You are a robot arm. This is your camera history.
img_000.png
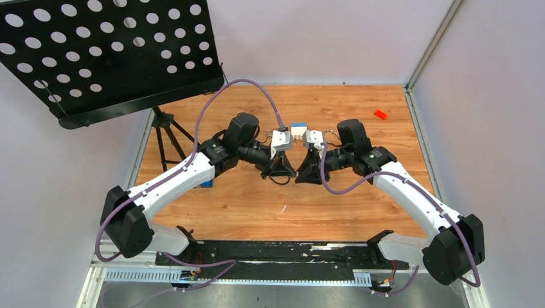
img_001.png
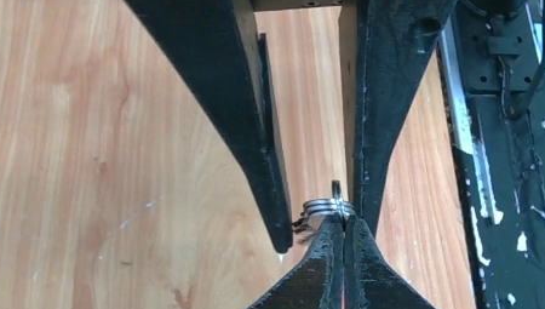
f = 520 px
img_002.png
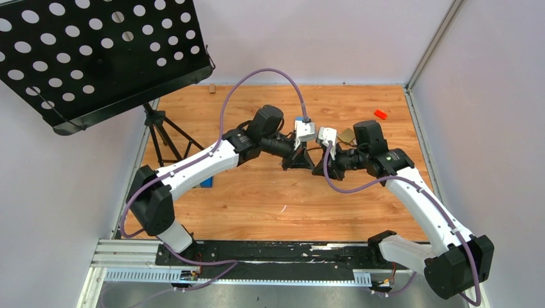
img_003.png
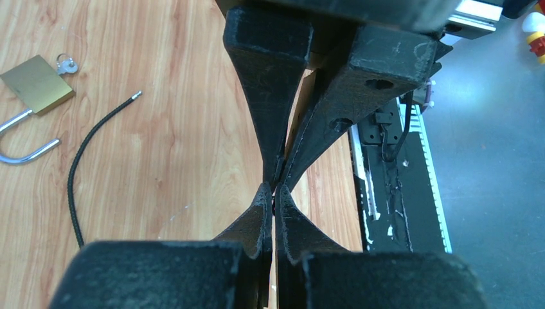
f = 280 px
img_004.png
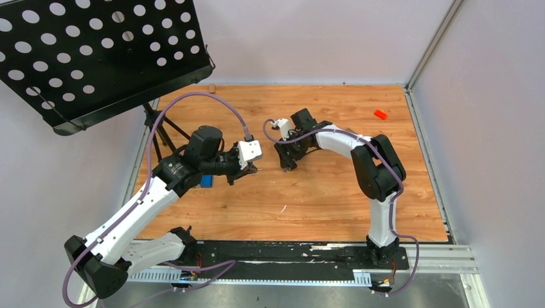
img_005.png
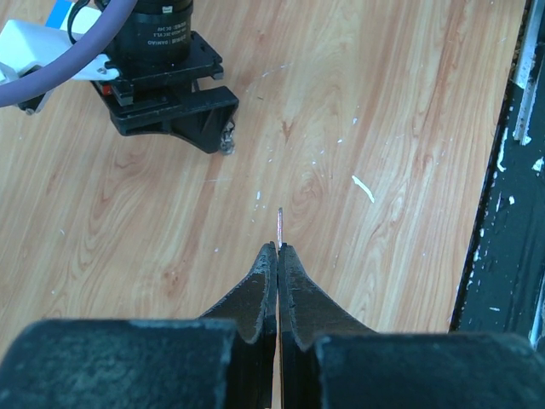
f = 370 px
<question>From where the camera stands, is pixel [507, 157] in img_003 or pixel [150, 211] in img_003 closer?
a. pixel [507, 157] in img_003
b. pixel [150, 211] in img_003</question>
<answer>b</answer>
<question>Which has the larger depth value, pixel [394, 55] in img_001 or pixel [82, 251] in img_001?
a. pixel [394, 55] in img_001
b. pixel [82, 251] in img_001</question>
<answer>b</answer>
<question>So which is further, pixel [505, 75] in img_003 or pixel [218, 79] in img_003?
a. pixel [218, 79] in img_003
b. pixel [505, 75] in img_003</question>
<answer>b</answer>
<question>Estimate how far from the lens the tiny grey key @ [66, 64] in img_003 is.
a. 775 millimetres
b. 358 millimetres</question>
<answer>b</answer>
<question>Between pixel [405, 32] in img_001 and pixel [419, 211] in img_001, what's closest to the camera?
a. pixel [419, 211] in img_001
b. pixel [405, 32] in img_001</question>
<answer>b</answer>
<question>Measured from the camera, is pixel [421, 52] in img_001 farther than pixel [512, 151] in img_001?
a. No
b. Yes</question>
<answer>a</answer>
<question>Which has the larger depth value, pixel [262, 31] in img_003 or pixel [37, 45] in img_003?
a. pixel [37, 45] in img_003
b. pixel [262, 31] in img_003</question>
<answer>a</answer>
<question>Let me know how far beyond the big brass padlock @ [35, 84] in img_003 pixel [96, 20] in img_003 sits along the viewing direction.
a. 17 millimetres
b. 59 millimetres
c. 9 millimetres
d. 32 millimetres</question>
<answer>b</answer>
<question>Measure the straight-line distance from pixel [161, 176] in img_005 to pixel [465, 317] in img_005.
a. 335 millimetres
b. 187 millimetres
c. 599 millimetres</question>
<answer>a</answer>
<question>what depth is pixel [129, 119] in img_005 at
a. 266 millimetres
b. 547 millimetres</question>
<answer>a</answer>
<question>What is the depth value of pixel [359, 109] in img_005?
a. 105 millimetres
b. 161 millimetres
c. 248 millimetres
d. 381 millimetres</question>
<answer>d</answer>
